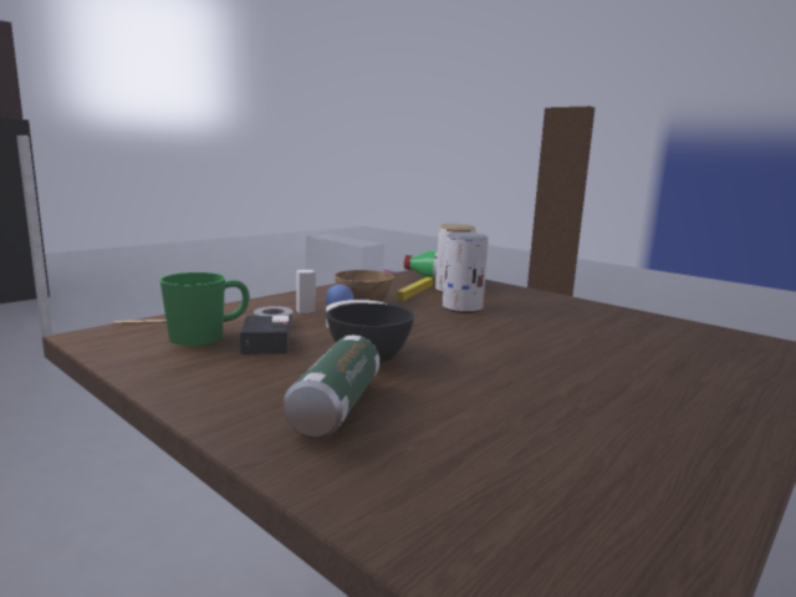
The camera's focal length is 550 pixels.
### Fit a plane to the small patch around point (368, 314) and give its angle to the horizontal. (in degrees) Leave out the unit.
76

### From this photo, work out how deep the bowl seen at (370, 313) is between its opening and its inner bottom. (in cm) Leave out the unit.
4.9

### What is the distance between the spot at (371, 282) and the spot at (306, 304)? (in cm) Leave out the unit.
10.6

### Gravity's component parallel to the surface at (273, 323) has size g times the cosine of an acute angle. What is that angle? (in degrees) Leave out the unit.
90

